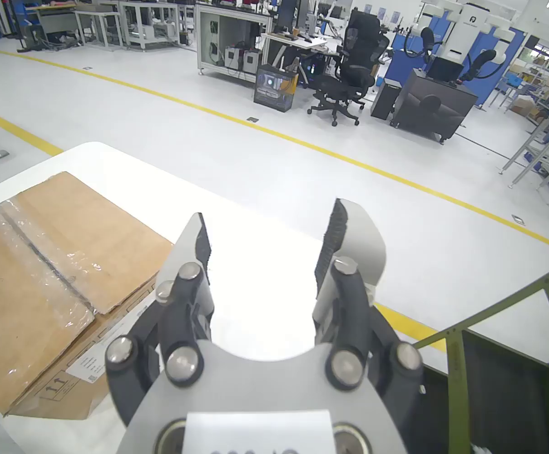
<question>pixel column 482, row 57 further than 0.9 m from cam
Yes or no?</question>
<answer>Yes</answer>
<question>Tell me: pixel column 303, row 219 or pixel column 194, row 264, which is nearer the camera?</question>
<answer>pixel column 194, row 264</answer>
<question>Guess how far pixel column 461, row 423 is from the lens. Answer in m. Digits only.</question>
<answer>0.50</answer>
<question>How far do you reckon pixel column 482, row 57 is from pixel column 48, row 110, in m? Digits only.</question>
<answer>4.68</answer>
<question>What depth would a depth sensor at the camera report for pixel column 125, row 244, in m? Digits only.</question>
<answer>0.29</answer>
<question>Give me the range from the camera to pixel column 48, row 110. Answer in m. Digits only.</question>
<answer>1.82</answer>
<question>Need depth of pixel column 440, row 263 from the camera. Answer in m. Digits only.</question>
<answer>1.46</answer>
